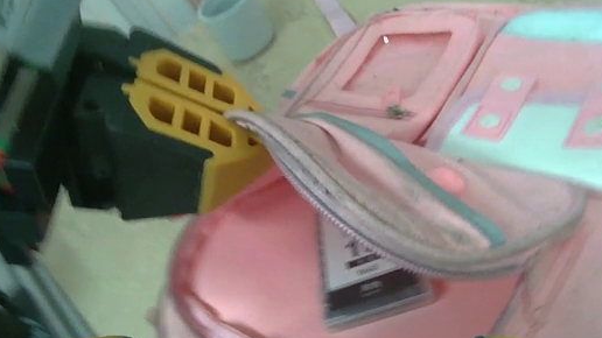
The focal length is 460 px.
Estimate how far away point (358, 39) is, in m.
0.41
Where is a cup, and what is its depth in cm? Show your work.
Location: (238, 20)
Endpoints: (216, 36), (260, 3)
Span in the image = √((260 - 216)² + (36 - 3)²) = 55 px
Real span ≈ 7.0 cm
Distance = focal length · real span / span in the image = 460 · 7.0 / 55 = 58.5 cm
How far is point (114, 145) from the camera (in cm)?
15.2
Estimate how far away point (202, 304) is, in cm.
26.6
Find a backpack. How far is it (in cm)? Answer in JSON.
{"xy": [513, 100], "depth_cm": 29.3}
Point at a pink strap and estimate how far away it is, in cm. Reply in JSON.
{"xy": [340, 19], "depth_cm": 57.1}
